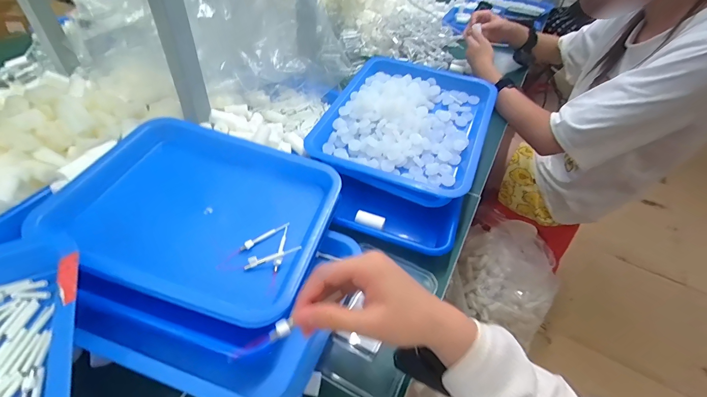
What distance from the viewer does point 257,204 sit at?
433 millimetres

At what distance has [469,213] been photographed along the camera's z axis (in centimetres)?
53.3

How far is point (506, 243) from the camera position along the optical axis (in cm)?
106.4

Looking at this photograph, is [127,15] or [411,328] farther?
[127,15]

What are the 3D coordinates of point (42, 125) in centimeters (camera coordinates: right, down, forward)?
(-40.4, -9.6, 43.2)

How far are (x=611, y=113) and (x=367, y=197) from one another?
49.0 cm

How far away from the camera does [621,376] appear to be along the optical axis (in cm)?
108.1

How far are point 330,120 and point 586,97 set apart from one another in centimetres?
49.0

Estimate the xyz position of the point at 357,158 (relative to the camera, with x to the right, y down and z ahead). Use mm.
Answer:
(7, -65, 530)

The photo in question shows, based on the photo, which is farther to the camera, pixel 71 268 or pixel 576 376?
pixel 576 376

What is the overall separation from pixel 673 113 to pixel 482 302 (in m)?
0.609

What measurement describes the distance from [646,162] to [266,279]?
888mm

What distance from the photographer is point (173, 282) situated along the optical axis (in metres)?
0.335

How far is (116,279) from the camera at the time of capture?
0.314 metres

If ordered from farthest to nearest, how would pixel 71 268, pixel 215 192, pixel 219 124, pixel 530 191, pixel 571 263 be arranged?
pixel 571 263 > pixel 530 191 > pixel 219 124 > pixel 215 192 > pixel 71 268

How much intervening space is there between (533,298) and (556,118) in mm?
532

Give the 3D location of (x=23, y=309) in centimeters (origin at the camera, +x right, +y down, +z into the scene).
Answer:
(-28.0, 9.4, 28.2)

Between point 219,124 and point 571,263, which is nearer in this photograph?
point 219,124

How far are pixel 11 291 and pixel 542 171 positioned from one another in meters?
1.043

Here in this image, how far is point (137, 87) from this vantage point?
608 mm

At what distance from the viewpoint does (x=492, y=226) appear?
1.063 m

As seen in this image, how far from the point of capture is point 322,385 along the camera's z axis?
1.072ft

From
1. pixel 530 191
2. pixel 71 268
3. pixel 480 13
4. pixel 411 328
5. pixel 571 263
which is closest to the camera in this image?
pixel 411 328
